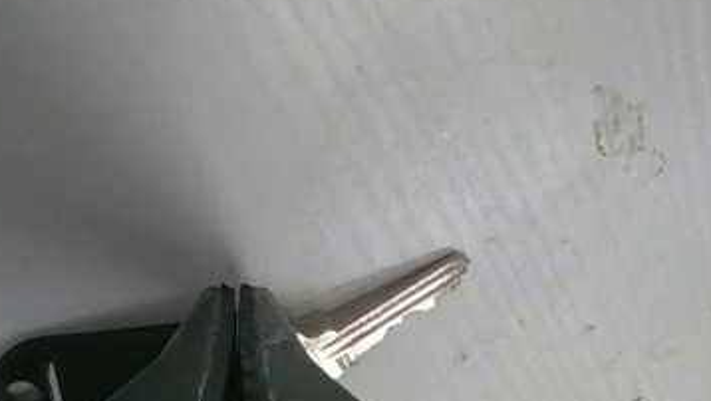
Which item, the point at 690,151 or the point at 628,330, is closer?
the point at 690,151

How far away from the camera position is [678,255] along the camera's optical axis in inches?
7.18

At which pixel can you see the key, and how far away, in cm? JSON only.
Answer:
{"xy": [384, 310], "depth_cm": 16.7}

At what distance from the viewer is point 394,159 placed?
0.150 metres

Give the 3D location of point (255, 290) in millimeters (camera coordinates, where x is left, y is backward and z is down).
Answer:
(17, -146, 15)

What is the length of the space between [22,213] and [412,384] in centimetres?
8.8

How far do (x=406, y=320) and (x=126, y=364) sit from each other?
5.5 cm

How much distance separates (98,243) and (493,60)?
0.073 m

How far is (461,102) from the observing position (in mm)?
148

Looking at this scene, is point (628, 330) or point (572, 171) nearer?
point (572, 171)

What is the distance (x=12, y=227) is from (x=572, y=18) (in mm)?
98

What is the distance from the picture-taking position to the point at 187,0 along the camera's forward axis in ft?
0.411

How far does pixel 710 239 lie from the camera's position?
7.19 inches

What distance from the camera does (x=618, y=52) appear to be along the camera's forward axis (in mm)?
152

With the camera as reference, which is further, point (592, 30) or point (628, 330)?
point (628, 330)

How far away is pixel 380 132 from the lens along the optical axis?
0.481ft

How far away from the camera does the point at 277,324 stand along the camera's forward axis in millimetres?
122

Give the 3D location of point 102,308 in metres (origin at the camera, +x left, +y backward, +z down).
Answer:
(0.045, -0.149, 0.019)
